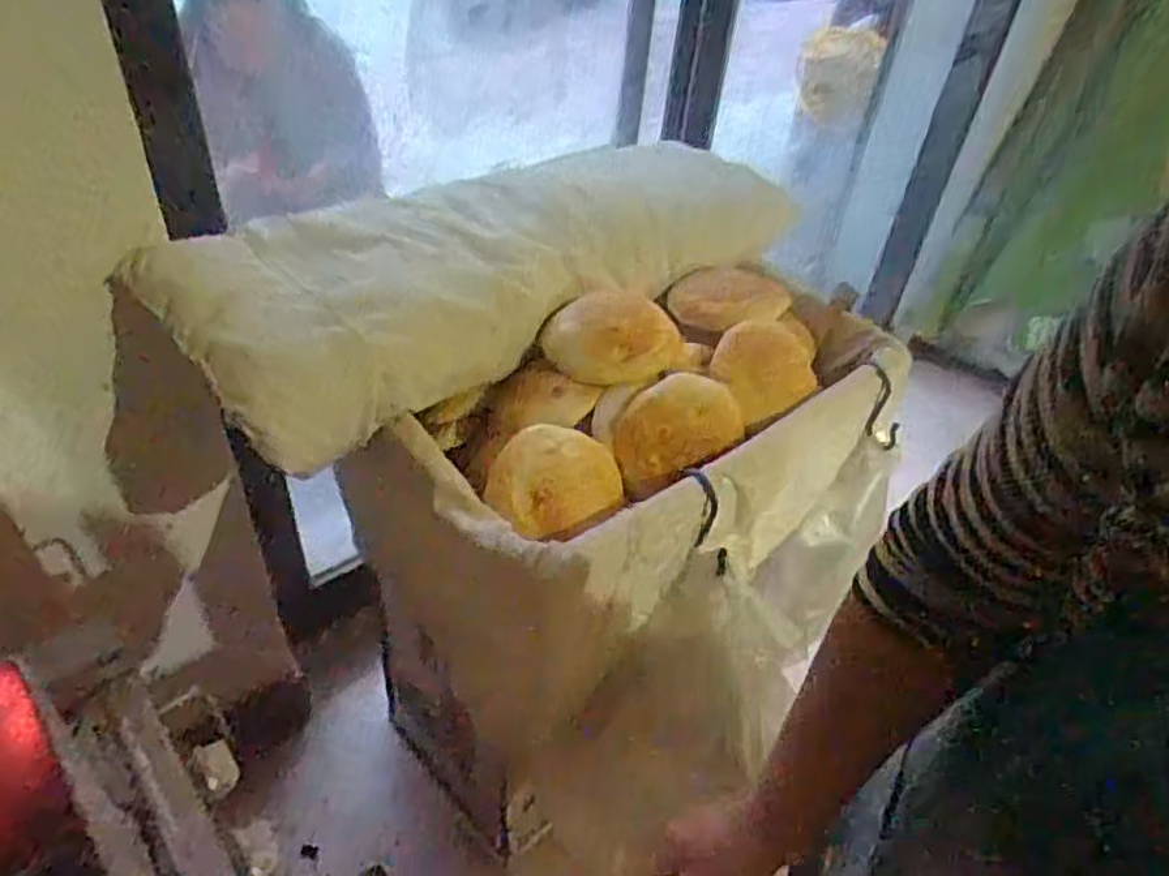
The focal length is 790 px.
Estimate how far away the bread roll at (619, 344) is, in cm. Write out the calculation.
Endpoints: (539, 346), (677, 328)
Actual size ≈ 14.6 cm
Size in pixels = √((677 − 539)² + (346 − 328)²) = 139 px
Distance = focal length × actual size ÷ size in pixels = 790 × 14.6 ÷ 139 = 83.0 cm
